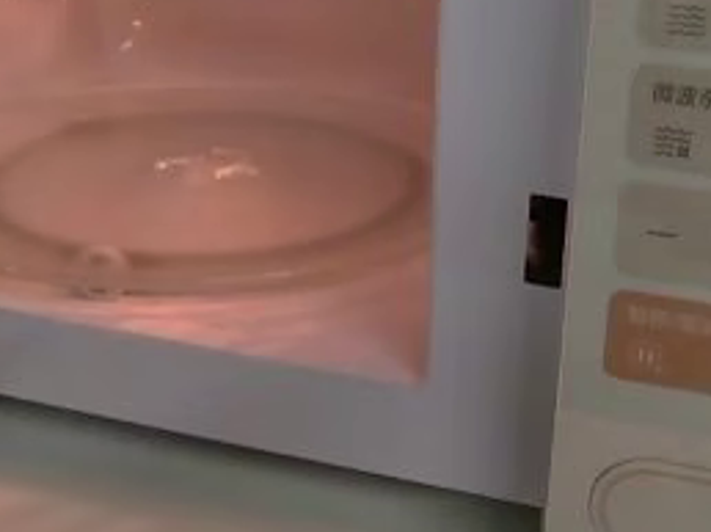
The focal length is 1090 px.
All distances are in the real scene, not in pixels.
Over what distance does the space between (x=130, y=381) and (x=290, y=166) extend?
14.8 cm

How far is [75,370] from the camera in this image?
34.3 cm

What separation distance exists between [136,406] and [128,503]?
0.093ft

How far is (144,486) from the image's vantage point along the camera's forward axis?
1.122 feet

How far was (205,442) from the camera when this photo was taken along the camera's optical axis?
36.0 centimetres

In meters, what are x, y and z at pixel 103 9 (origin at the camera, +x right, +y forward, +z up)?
(-0.131, 0.594, 0.135)

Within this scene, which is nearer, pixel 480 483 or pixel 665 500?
pixel 665 500

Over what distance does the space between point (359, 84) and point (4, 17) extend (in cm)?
17.4

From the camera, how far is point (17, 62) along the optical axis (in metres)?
0.556

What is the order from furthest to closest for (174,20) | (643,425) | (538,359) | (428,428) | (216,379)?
1. (174,20)
2. (216,379)
3. (428,428)
4. (538,359)
5. (643,425)

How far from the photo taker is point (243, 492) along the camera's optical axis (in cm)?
33.8

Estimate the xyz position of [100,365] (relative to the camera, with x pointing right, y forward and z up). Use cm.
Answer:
(-7.4, 34.0, -2.9)

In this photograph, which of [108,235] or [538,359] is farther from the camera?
[108,235]

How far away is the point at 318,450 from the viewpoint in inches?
12.59

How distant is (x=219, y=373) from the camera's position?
1.070 ft

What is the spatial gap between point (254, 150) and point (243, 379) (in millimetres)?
175

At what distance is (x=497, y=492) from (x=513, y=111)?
0.118m

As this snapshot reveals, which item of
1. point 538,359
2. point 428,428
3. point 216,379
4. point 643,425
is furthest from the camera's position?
point 216,379

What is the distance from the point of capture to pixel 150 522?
326 millimetres

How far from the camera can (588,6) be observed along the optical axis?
0.220 metres

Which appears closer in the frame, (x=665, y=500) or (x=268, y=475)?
(x=665, y=500)

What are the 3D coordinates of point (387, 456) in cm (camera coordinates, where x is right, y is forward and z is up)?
(1.0, 31.2, -5.4)

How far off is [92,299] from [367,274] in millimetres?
88
